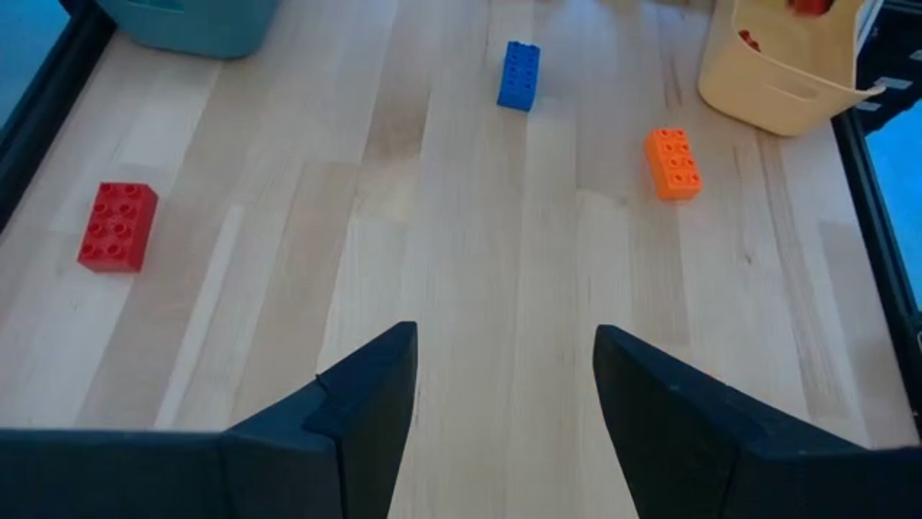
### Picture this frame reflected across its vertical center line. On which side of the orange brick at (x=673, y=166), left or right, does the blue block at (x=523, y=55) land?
right

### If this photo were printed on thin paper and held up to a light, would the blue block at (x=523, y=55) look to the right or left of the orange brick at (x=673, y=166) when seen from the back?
right

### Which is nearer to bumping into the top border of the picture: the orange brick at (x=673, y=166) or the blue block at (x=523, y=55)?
the blue block

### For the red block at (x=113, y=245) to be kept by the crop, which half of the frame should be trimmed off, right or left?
right

